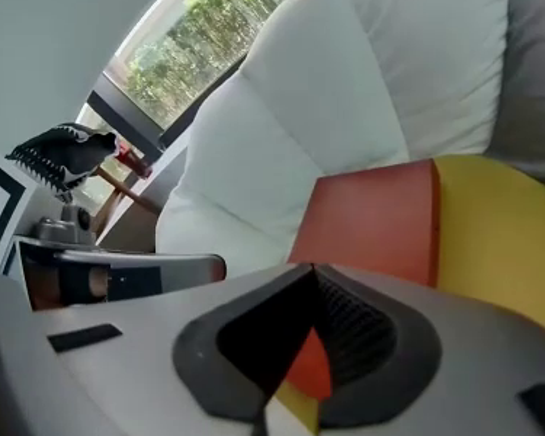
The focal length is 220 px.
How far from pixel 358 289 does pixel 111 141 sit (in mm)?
767

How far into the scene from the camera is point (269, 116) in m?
0.35

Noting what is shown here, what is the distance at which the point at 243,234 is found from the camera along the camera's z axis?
0.39 metres

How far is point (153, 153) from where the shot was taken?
839mm

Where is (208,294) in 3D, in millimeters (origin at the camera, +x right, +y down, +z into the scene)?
(-25, 30, 88)

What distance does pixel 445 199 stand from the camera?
0.678 feet

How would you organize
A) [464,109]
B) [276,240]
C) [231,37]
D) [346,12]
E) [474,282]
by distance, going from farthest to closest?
[231,37] → [276,240] → [346,12] → [464,109] → [474,282]

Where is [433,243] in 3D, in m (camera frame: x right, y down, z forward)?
(0.140, 0.030, 0.167)

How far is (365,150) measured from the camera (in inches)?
11.84

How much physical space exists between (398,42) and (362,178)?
185 mm

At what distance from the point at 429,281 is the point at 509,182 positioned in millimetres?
155

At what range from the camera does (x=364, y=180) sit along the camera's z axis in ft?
0.81

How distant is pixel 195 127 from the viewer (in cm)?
39.7

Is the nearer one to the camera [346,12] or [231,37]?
[346,12]

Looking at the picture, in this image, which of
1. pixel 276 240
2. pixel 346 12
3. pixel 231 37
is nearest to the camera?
pixel 346 12

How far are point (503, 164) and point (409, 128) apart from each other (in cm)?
13.8

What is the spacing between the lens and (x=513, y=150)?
0.508ft

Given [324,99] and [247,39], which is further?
[247,39]

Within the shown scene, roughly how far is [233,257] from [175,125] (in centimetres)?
68.3

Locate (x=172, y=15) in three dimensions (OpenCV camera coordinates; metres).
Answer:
(-0.382, -0.649, 0.526)

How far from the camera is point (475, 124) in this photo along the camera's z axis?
188 millimetres

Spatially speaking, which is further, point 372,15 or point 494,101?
point 372,15

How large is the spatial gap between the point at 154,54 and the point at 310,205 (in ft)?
2.85
